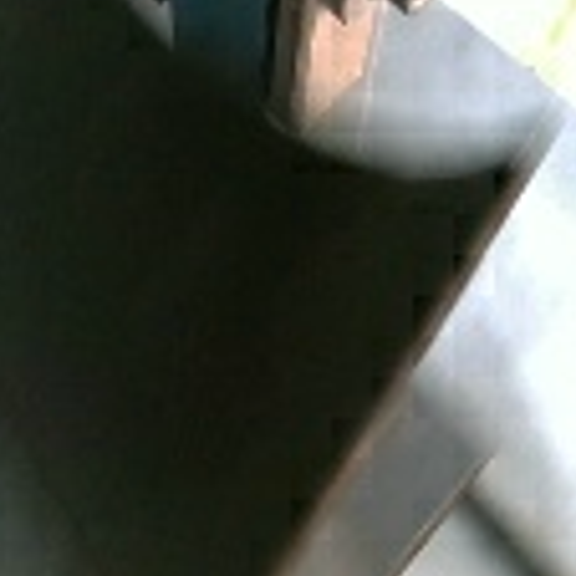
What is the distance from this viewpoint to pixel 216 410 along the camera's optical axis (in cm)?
11.2

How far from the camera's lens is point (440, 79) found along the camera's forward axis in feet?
1.436

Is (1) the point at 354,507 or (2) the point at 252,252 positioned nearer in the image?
(2) the point at 252,252

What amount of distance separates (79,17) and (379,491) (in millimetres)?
106

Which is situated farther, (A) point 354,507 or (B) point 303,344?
(A) point 354,507

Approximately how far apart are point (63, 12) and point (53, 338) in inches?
1.63

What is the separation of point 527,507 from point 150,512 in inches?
9.14

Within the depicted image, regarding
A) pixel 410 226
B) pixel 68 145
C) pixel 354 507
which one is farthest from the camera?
pixel 354 507

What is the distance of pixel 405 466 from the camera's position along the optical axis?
0.192 m

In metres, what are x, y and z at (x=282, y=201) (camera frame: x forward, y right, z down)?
(0.110, -0.001, -0.009)

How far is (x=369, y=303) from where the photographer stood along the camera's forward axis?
0.343 feet

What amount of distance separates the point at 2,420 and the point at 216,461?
0.040 m

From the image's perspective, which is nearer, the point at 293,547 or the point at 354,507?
the point at 293,547

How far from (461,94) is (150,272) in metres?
0.343

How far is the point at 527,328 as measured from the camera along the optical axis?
35.9cm

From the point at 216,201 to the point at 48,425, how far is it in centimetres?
3.8

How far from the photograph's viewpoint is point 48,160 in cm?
12.9

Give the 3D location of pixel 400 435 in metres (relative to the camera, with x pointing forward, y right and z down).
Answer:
(0.195, 0.026, 0.026)

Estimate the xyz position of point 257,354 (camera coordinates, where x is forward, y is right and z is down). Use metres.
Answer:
(0.110, -0.004, 0.007)

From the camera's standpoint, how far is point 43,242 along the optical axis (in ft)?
0.419

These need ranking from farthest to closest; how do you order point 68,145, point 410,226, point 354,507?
point 354,507 > point 68,145 > point 410,226

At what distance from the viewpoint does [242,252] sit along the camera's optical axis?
0.112 m

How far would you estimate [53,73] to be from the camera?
0.130 meters
